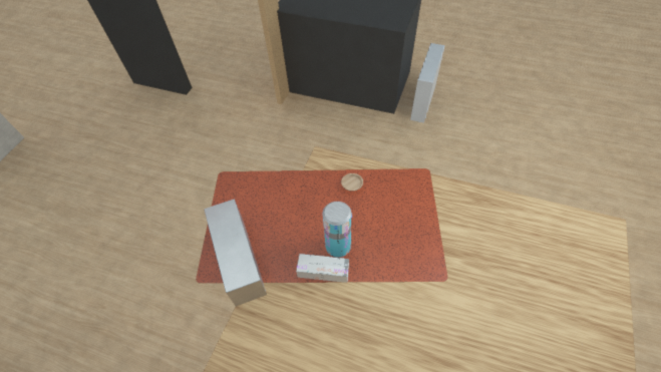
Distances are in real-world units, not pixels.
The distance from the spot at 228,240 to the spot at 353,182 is 32.4 centimeters.
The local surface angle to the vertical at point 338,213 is 90°.
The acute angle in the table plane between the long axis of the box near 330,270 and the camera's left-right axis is 8°.
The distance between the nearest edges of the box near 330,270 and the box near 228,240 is 6.9 centimeters.
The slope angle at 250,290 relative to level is 90°.
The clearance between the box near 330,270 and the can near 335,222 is 1.4 centimeters.
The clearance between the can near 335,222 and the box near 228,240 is 14.5 centimeters.
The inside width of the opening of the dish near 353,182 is 4.6 centimeters.
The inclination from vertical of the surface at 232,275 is 90°.
